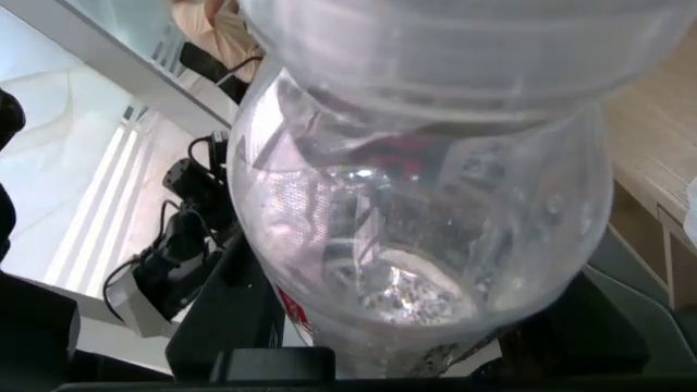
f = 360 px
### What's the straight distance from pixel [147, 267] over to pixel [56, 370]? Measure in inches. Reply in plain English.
Measured point to point, pixel [147, 267] and pixel [56, 370] are 9.3 inches apart.

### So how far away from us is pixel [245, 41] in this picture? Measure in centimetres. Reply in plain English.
Seen from the camera, pixel [245, 41] lies at a depth of 185.7 centimetres.

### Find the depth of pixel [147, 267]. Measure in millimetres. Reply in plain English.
Pixel [147, 267] lies at roughly 559 millimetres from the camera.

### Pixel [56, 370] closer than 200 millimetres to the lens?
no

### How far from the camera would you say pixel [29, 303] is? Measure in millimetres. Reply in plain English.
Pixel [29, 303] appears at a camera distance of 330 millimetres.

